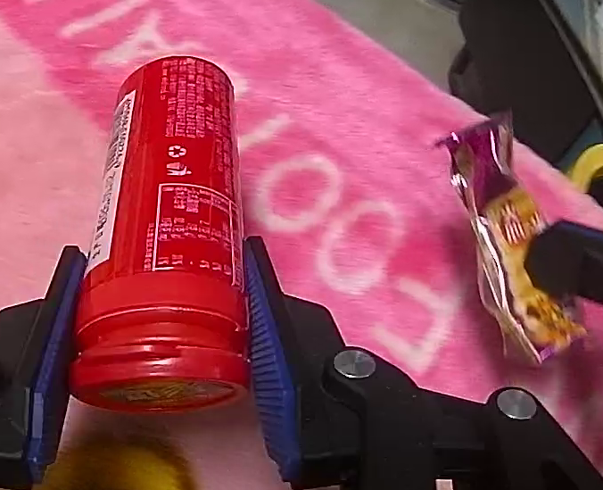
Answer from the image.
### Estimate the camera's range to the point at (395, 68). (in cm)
27.2 cm

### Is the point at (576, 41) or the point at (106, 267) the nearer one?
the point at (106, 267)

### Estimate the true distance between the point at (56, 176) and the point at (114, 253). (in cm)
7.6 cm

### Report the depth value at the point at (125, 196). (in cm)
11.0 cm

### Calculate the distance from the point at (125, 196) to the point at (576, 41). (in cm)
96.6 cm

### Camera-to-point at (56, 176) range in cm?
16.0 cm

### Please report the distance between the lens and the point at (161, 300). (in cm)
9.4 cm

